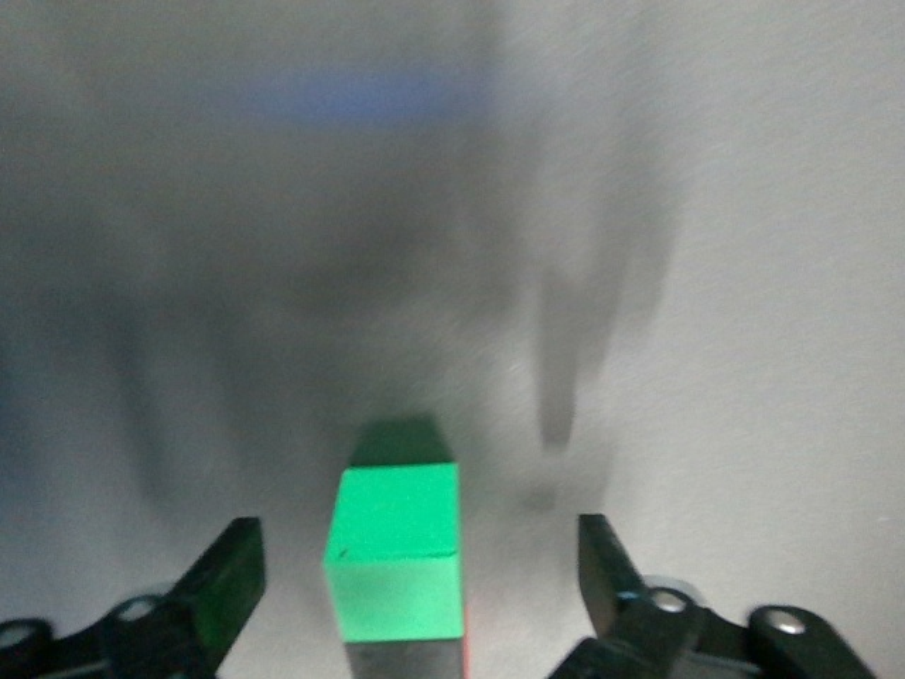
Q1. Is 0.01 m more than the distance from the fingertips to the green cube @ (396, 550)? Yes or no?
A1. No.

